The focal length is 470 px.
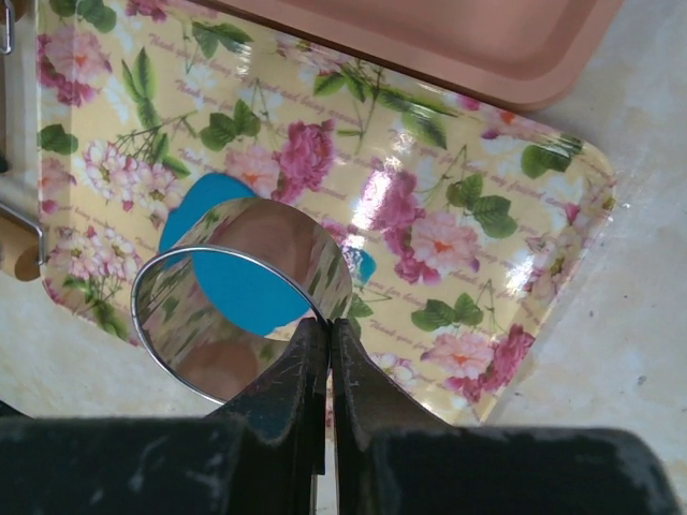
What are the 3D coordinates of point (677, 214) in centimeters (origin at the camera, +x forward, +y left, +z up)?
(19.9, -14.5, 1.9)

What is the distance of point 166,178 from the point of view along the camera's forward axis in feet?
0.882

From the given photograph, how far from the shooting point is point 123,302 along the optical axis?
32.0cm

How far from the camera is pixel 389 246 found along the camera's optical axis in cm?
24.2

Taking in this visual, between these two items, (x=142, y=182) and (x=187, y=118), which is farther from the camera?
(x=142, y=182)

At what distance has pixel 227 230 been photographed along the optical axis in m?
0.143

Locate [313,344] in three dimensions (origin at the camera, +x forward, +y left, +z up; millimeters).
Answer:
(112, 7, -21)

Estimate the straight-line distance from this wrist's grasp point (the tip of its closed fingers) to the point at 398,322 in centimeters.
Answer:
11.5

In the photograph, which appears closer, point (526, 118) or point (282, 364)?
point (282, 364)

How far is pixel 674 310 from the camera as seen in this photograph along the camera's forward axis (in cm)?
21.4

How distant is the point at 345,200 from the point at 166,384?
0.681ft

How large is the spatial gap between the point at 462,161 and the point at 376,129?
4.3cm

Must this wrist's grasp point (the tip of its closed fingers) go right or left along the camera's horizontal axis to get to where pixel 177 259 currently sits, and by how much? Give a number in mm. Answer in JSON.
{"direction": "left", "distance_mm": 52}

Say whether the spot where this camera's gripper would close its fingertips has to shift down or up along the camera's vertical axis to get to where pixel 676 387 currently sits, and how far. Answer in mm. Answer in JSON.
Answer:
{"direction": "down", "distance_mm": 43}

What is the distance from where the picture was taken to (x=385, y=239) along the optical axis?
24.2 centimetres

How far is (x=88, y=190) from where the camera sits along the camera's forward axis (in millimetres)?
292

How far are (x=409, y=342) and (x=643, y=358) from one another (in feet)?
0.380

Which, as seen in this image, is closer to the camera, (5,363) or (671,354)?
(671,354)

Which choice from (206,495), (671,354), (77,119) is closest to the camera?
(206,495)

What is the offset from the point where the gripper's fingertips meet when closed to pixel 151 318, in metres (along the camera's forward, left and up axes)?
(0.011, 0.062, 0.001)

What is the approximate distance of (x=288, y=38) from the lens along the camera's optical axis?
215 mm

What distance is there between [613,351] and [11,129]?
37.8cm

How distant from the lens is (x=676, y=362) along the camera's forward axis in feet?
0.730

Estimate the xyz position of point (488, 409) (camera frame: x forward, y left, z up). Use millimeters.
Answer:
(256, -81, -84)

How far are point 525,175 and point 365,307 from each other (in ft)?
0.354

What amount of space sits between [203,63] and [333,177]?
0.089m

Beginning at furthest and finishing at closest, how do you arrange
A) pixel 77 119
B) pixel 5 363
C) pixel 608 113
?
1. pixel 5 363
2. pixel 77 119
3. pixel 608 113
